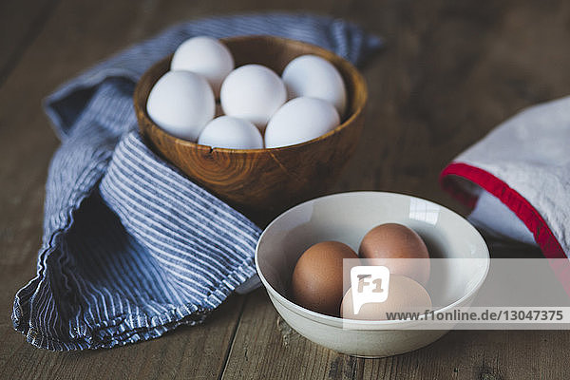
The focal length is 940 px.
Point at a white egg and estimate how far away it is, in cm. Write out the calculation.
Pixel: (300, 122)
Endpoints: (265, 135), (335, 109)
Size in the image = √((335 - 265)² + (135 - 109)²) = 75 px
Actual size ≈ 5.3 cm
Distance from the camera = focal length × actual size / size in the image = 940 × 5.3 / 75 = 66.4 cm
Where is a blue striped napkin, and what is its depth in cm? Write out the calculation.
Pixel: (141, 207)
Endpoints: (58, 350), (249, 16)
Size in the image = √((249 - 58)² + (350 - 16)²) = 385 px
Actual size ≈ 27.4 cm
Distance from the camera = focal length × actual size / size in the image = 940 × 27.4 / 385 = 66.9 cm
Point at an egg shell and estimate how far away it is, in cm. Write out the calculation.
Pixel: (393, 303)
Endpoints: (340, 312), (427, 293)
Size in the image = √((427 - 340)² + (312 - 293)²) = 89 px
Actual size ≈ 5.5 cm
Distance from the camera = focal length × actual size / size in the image = 940 × 5.5 / 89 = 58.1 cm
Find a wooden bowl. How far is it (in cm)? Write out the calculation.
Pixel: (261, 167)
Endpoints: (151, 146), (360, 131)
Size in the image = √((360 - 151)² + (146 - 131)²) = 210 px
Actual size ≈ 14.9 cm
Distance from the camera = focal length × actual size / size in the image = 940 × 14.9 / 210 = 66.7 cm
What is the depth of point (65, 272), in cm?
65.6
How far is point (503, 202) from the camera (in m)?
0.674
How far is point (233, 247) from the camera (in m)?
0.657
